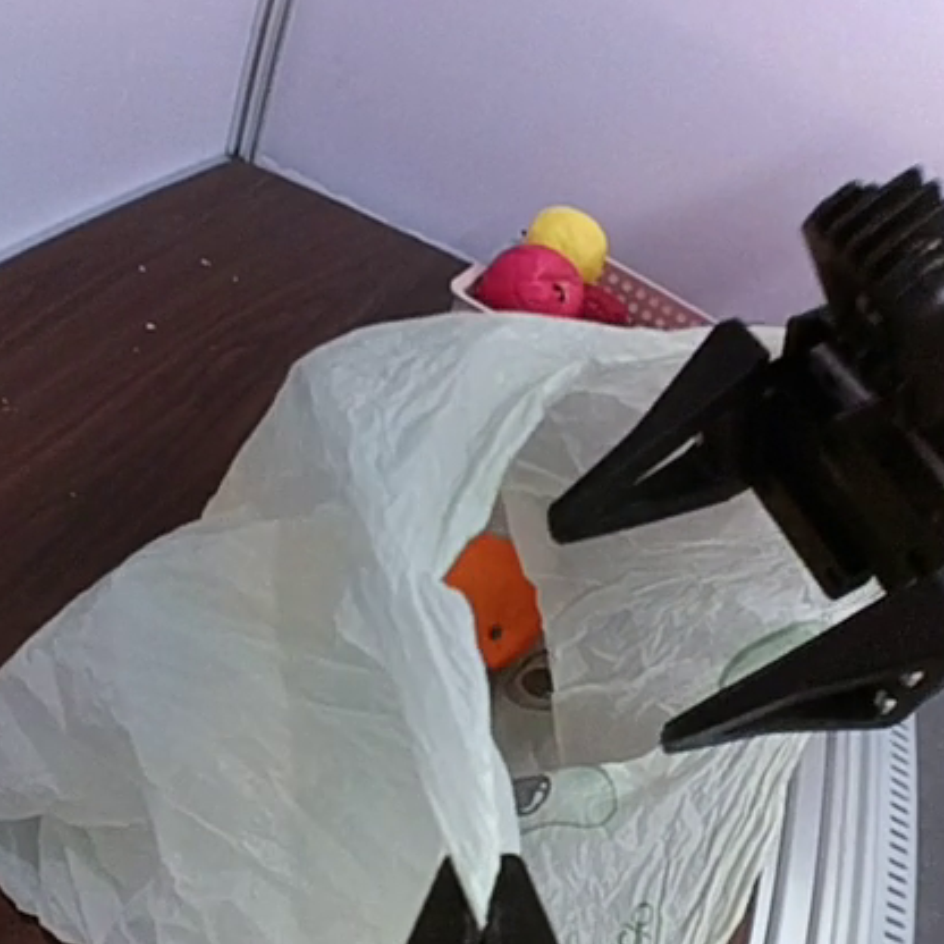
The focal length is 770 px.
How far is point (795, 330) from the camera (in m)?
0.205
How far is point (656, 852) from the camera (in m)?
0.246
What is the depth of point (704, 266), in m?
0.757
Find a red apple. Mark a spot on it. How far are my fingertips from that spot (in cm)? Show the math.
Where the fingertips would meet: at (483, 886), depth ≈ 9.3 cm
Red apple: at (529, 280), depth ≈ 55.3 cm
Ahead = object depth - fingertip depth = 55.3 - 9.3 = 46.0 cm
Right of the fingertips ≈ 3.9 cm
Down from the fingertips ≈ -20.9 cm
Total distance = sqrt(ahead^2 + right^2 + down^2) = sqrt(46.0^2 + 3.9^2 + (-20.9)^2) = 50.7 cm
